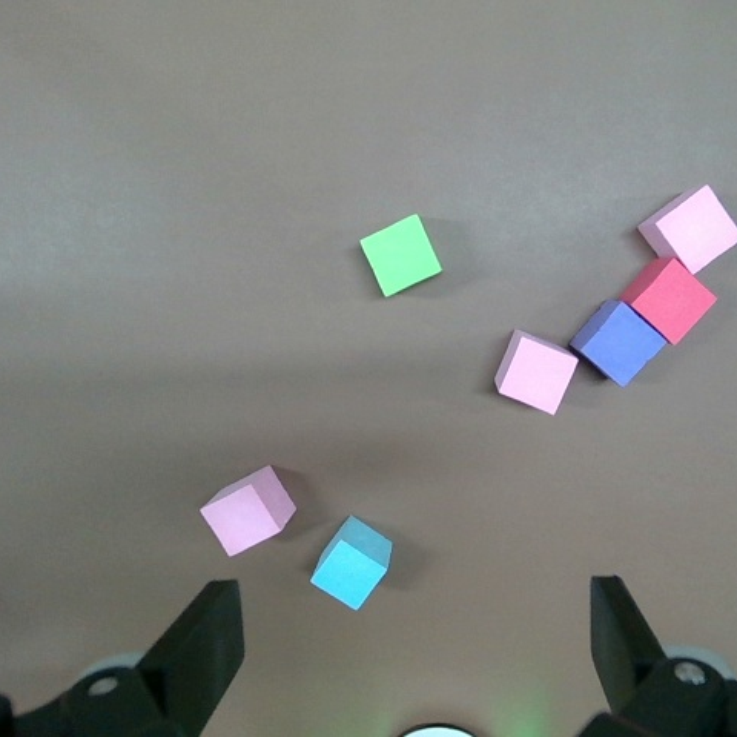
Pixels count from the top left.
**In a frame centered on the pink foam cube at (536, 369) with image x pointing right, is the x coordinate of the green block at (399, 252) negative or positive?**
Negative.

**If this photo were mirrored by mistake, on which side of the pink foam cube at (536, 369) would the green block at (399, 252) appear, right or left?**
Right.

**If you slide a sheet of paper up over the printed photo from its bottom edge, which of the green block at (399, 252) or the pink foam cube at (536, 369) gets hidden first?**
The pink foam cube.

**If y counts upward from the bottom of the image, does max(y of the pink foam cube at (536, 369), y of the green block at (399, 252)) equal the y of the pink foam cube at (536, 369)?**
No.

